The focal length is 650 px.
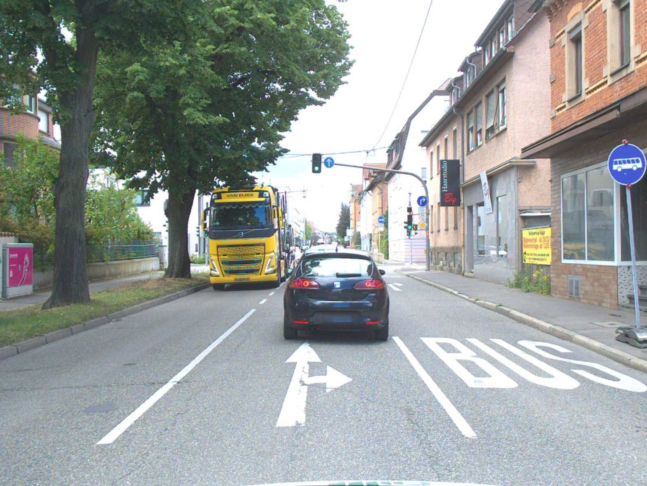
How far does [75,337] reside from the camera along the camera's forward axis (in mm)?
12264

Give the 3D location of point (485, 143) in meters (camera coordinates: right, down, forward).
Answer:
(6.28, -3.68, 25.10)

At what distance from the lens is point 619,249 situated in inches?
531

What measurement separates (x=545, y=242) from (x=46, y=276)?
16721 mm

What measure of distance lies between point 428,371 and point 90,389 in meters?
4.02

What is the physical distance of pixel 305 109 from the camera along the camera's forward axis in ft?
88.9

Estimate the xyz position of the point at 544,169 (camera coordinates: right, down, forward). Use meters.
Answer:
(7.26, -2.29, 21.20)

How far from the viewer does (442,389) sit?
6.95 meters

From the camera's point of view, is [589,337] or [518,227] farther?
[518,227]

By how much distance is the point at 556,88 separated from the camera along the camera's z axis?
57.1ft

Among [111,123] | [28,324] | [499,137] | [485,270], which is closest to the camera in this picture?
[28,324]

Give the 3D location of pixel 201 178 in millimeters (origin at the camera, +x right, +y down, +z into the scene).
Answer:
(-5131, -2585, 27703)

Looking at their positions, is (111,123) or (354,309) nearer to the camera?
(354,309)

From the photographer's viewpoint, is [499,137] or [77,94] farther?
[499,137]

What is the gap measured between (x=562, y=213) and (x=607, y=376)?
381 inches

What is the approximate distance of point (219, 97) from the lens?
27.0 metres

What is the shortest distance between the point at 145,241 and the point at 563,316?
28661 mm

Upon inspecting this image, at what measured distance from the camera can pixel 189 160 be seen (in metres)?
23.6

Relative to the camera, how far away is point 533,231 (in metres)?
19.9

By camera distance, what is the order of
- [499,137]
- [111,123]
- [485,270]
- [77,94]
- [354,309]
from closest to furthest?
[354,309], [77,94], [111,123], [499,137], [485,270]

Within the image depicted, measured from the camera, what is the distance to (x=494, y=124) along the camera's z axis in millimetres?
23511

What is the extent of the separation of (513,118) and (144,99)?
468 inches

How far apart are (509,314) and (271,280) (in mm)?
11048
